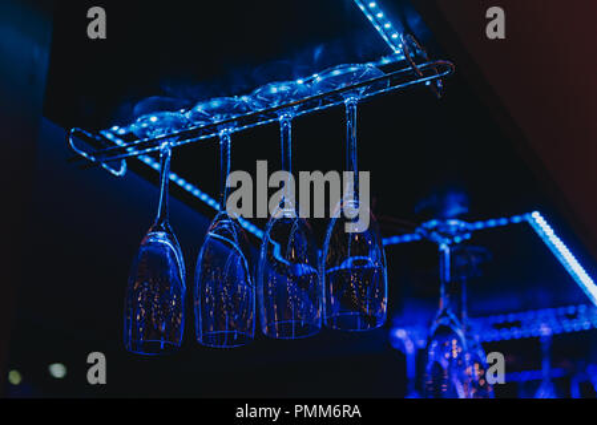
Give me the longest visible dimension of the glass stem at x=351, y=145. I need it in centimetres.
8.7 cm
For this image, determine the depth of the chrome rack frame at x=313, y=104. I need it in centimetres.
100.9 cm
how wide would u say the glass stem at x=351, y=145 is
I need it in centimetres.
0.8 cm
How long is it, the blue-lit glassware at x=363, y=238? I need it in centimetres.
21.1 cm
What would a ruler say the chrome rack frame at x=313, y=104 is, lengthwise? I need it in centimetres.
34.0 cm
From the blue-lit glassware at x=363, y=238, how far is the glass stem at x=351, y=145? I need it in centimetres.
7.6 cm
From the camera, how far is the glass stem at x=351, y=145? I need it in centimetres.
96.7 cm
